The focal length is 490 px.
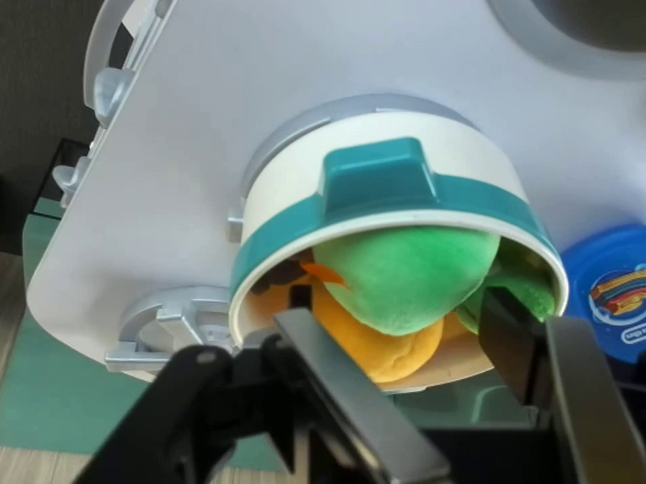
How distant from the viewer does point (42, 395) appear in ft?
5.402

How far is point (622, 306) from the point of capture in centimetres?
25.0

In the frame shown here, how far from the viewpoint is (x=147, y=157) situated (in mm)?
228

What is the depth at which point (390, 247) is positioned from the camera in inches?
6.09

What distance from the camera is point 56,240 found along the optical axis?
27.3cm

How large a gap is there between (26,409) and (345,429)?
75.00 inches

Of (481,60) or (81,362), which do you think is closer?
(481,60)

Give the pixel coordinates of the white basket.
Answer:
[294, 177]

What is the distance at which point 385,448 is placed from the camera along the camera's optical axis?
3.02 inches

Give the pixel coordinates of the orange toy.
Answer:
(405, 349)

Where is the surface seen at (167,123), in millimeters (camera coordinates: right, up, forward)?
(-68, 52, 213)

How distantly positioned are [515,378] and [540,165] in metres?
0.133

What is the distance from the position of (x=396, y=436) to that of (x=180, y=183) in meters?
0.190

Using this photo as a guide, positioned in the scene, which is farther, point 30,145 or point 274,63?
point 30,145

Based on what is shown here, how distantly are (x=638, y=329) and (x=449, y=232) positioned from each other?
0.493ft

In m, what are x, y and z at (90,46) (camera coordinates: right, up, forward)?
(-0.142, 0.120, 0.299)

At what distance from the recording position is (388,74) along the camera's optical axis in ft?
0.656

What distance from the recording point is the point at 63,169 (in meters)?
0.308

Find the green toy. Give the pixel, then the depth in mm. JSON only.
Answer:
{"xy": [414, 275], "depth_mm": 158}

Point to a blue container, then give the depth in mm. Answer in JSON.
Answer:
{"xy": [644, 296], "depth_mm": 246}

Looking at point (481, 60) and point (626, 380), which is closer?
point (626, 380)
